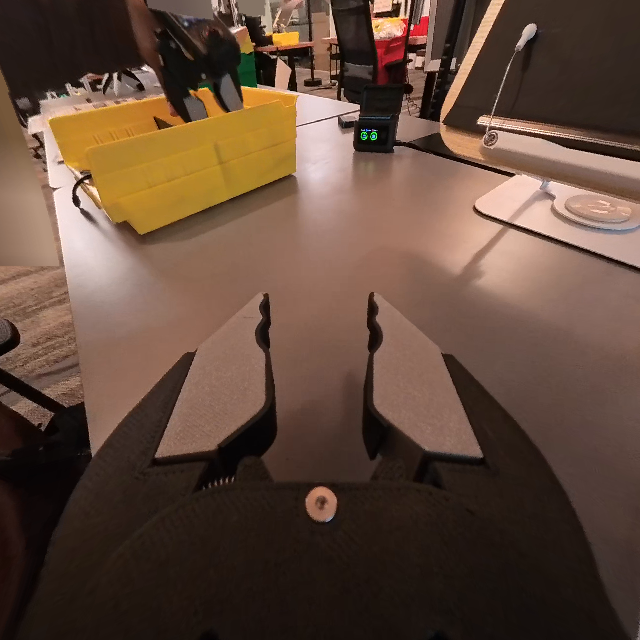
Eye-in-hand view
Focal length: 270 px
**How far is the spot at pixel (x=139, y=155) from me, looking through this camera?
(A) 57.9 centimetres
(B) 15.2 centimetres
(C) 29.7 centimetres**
(C)

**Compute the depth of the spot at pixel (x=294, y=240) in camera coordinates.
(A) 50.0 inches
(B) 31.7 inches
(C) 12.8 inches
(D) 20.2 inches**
(C)

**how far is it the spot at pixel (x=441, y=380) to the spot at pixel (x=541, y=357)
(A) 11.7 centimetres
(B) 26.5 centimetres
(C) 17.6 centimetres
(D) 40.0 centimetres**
(C)

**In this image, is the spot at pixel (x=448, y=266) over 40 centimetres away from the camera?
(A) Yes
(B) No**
(B)

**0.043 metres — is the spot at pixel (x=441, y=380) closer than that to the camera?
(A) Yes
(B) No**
(B)

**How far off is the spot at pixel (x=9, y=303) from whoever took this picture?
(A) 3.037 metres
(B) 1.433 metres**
(B)

